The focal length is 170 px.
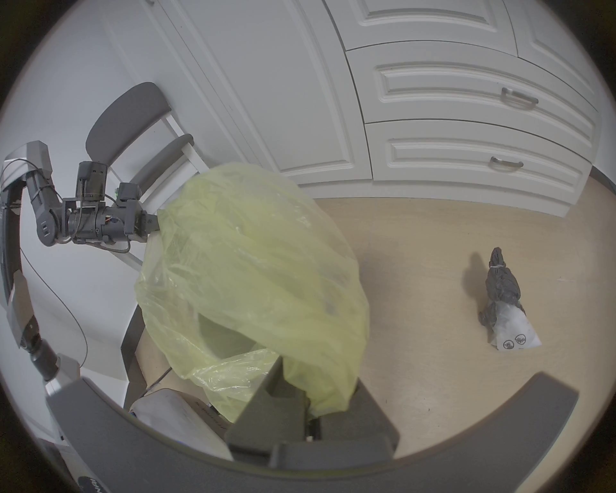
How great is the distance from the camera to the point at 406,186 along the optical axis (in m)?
0.467

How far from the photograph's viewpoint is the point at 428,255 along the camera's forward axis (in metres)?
0.372

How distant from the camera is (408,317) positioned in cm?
31.4

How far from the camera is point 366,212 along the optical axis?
0.534 m

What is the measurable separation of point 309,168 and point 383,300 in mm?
472

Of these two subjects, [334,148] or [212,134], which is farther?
[212,134]

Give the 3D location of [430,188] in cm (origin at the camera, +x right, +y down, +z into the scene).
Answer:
(38.6, -18.4, 43.1)

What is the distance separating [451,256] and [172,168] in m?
0.726

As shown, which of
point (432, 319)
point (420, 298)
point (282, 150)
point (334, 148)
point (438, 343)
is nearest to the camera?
point (438, 343)

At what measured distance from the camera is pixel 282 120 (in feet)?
1.355

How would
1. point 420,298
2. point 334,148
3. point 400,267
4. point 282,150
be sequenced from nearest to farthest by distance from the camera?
point 420,298, point 400,267, point 334,148, point 282,150

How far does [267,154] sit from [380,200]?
0.436 m

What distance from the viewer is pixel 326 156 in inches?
18.88

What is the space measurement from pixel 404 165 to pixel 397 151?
0.050 meters

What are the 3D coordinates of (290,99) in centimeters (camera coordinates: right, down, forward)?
(-4.6, -39.6, 35.0)

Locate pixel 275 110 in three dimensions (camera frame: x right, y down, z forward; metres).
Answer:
(-0.092, -0.393, 0.389)

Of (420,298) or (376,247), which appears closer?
(420,298)

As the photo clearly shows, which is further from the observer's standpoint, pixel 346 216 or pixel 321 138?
pixel 346 216

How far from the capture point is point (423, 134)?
309mm

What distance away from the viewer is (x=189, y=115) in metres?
0.445

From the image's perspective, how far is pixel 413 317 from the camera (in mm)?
310

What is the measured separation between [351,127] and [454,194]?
382mm

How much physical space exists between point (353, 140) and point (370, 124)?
0.068 m
